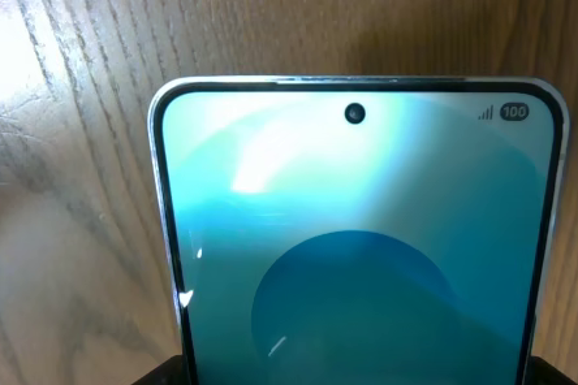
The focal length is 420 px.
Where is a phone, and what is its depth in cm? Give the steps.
Pixel: (357, 190)
Endpoints: (172, 272), (542, 272)
Size in the image = 542 - 172 = 370 px
Real size ≈ 6.9 cm
Depth = focal length × real size / size in the image = 420 × 6.9 / 370 = 7.8 cm
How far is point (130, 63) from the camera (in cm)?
16.2
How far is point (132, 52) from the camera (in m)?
0.161
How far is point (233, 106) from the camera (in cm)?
7.0
